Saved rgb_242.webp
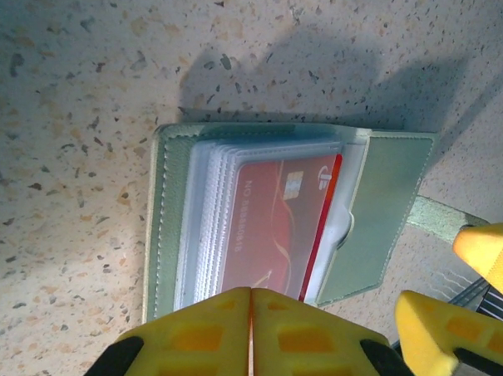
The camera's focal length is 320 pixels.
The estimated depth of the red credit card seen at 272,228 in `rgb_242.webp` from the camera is 4.8 in.
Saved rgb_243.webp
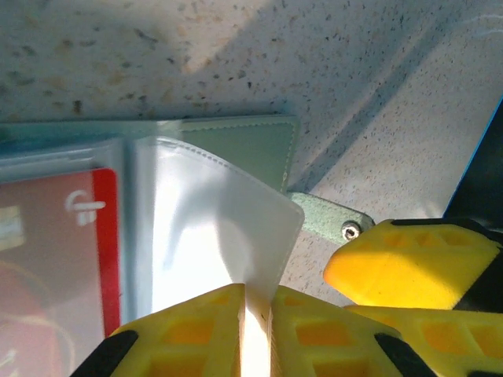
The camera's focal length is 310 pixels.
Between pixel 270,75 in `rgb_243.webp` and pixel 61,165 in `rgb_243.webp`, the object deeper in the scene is pixel 270,75 in `rgb_243.webp`.
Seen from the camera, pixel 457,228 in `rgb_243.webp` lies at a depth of 5.1 in.
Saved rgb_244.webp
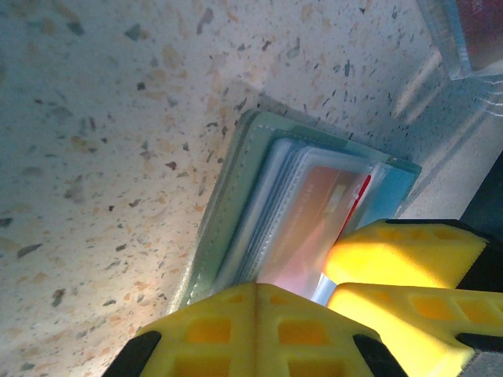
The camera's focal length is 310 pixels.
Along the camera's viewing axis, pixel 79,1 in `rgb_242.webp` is 2.8 in out.
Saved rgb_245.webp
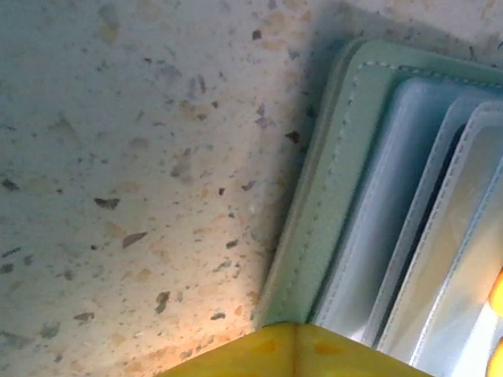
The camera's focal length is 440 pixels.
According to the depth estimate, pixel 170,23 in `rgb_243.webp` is 3.4 in from the camera.
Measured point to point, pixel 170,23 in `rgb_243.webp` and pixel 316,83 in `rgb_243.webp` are 3.0 in apart.
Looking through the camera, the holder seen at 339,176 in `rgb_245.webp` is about 3.0 in away.
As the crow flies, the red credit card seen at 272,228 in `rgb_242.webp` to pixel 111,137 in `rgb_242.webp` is 2.5 in.
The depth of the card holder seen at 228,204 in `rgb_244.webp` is 3.2 in.
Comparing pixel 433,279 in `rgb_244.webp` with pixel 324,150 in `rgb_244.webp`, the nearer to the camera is pixel 324,150 in `rgb_244.webp`.
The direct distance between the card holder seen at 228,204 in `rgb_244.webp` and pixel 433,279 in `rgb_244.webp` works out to 4.0 in.
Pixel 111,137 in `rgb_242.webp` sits 3.4 in from the camera.
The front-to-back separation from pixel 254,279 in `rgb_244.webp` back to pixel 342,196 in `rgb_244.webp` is 0.8 in.
